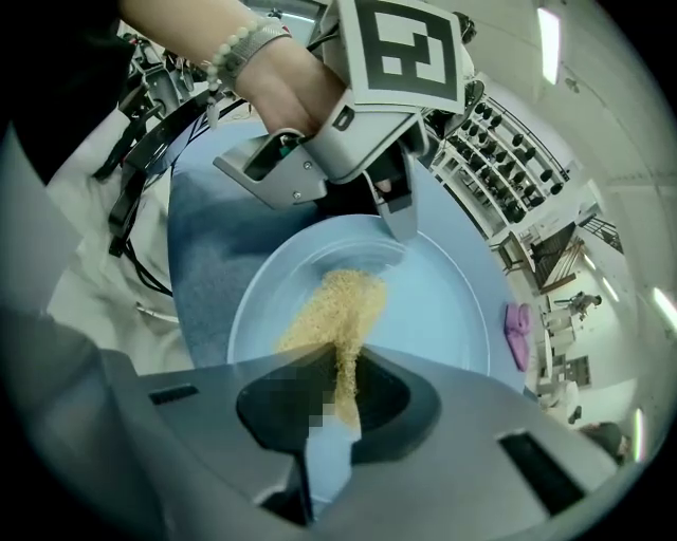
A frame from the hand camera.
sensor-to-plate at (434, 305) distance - 7 in
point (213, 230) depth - 5 in
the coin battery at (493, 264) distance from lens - can't see any coin battery
